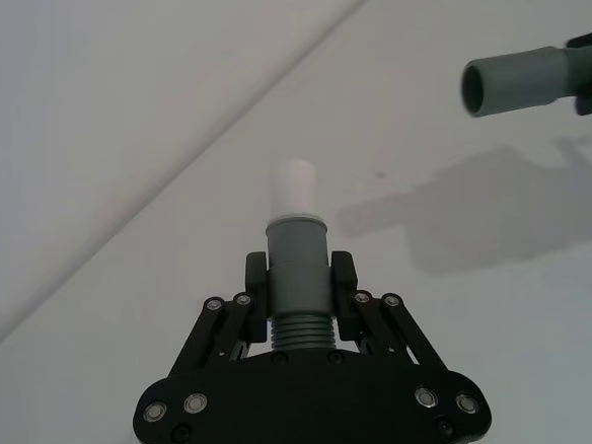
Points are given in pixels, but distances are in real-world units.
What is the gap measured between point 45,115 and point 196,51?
0.390 ft

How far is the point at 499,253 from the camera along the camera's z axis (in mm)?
257

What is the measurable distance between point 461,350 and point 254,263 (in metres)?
0.141

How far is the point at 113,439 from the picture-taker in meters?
0.213

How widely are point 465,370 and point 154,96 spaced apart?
269mm

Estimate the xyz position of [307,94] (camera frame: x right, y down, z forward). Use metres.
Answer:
(0.010, -0.115, 0.361)

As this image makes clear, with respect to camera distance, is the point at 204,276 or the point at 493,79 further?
the point at 204,276

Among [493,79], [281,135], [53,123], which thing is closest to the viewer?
[493,79]

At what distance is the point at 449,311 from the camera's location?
0.783 ft

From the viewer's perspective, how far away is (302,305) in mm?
139

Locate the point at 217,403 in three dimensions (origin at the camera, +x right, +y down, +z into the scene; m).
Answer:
(-0.018, 0.041, 0.089)

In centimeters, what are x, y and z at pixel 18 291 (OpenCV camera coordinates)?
(-19.2, 4.8, 26.8)

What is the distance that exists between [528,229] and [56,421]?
1.024 feet

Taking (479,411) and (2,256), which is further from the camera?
(2,256)

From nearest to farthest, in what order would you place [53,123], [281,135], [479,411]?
[479,411], [53,123], [281,135]

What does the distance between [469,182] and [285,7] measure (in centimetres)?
22.4

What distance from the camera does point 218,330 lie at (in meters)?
0.132

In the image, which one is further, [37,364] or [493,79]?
[37,364]

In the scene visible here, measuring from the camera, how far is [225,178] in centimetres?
31.3

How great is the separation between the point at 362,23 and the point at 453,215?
25.2cm

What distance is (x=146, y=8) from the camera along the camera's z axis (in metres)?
0.249

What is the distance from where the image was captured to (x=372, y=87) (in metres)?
0.359

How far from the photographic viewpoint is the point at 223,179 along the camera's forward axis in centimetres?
31.3
